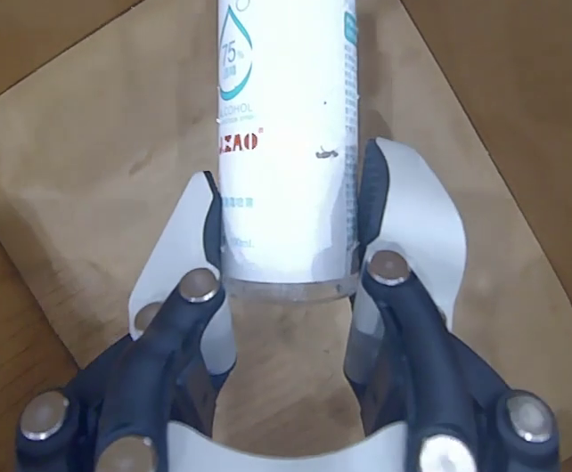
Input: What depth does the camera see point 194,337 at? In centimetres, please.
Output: The camera is 8.4 centimetres from point 194,337.
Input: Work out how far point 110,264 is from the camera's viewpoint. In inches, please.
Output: About 8.3 inches from the camera.
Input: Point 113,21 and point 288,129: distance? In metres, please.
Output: Roughly 0.138 metres.
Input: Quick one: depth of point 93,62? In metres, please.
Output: That's 0.190 metres.
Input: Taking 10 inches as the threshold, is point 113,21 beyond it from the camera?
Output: Nope.
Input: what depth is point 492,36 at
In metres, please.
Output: About 0.122 metres from the camera.
